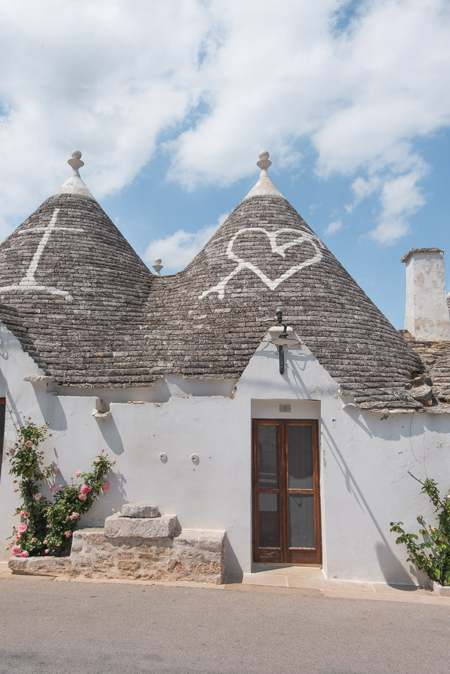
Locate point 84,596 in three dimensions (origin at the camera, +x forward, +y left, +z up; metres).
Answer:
(5.30, 1.66, -3.05)

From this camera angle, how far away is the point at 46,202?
36.6 ft

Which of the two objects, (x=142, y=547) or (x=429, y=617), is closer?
(x=429, y=617)

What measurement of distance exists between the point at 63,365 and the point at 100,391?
0.83m

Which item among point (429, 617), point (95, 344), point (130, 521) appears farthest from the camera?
point (95, 344)

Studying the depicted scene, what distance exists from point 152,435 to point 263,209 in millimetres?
6047

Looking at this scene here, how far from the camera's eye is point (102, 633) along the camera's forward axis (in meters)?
4.36

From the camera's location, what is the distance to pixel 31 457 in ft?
21.3

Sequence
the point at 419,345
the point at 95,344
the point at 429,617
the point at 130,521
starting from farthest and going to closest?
the point at 419,345, the point at 95,344, the point at 130,521, the point at 429,617

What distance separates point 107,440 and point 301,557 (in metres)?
3.30

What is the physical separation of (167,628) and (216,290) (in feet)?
18.4

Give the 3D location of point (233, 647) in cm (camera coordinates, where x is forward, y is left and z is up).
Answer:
(416, -8, -287)

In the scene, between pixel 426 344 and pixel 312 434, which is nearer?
pixel 312 434

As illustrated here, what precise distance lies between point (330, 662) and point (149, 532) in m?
2.69

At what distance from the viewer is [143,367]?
23.2 ft

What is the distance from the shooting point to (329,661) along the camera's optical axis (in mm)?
3939

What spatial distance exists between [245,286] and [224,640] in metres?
5.69

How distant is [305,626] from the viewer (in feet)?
15.3

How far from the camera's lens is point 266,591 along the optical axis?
5609 millimetres

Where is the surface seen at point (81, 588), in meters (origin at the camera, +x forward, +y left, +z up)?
(5.56, 1.77, -3.11)

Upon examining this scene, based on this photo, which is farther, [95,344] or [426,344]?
[426,344]

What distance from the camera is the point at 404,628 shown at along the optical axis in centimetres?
467

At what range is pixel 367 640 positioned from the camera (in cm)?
439
